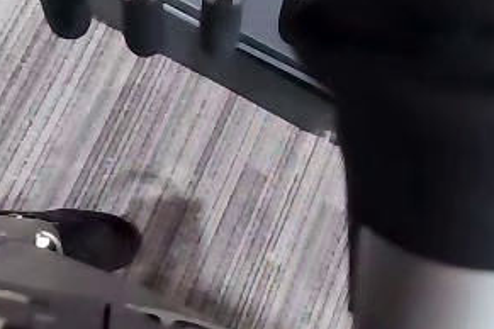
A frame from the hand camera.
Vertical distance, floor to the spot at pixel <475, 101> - 536 mm
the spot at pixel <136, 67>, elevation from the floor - 0 mm
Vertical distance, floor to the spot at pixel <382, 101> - 529 mm
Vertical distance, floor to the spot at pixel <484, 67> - 539 mm
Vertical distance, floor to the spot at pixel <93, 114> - 0 mm
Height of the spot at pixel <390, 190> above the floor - 520 mm
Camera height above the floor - 588 mm
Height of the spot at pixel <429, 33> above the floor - 538 mm
